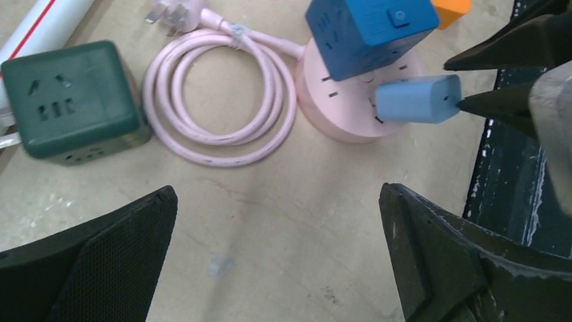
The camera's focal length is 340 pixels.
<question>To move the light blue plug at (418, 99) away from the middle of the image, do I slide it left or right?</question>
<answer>Right.</answer>
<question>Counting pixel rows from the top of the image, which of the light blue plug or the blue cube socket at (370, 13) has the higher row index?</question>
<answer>The light blue plug.</answer>
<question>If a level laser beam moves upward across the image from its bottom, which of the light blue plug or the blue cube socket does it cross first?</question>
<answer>The light blue plug.</answer>
